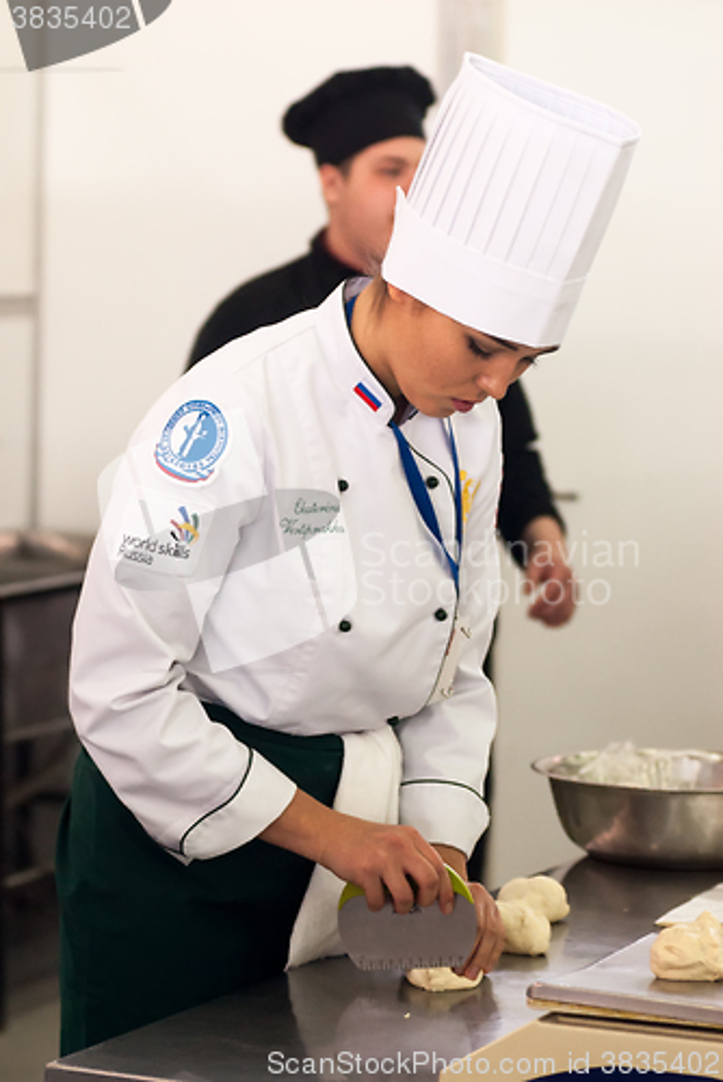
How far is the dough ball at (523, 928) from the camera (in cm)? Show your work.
Edges: (523, 900), (523, 955)
Physical span ≈ 5.9 cm
Span in the image = 955 - 900 = 55 px
Focal length ≈ 2620 px
Depth = focal length · physical span / span in the image = 2620 · 5.9 / 55 = 281.1 cm
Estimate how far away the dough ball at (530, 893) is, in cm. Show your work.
Edges: (503, 884), (569, 912)
Physical span ≈ 8.0 cm
Span in the image = √((569 - 503)² + (912 - 884)²) = 72 px
Depth = focal length · physical span / span in the image = 2620 · 8.0 / 72 = 291.1 cm
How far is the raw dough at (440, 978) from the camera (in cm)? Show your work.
Edges: (406, 978), (483, 978)
Physical span ≈ 8.0 cm
Span in the image = 483 - 406 = 77 px
Depth = focal length · physical span / span in the image = 2620 · 8.0 / 77 = 272.2 cm
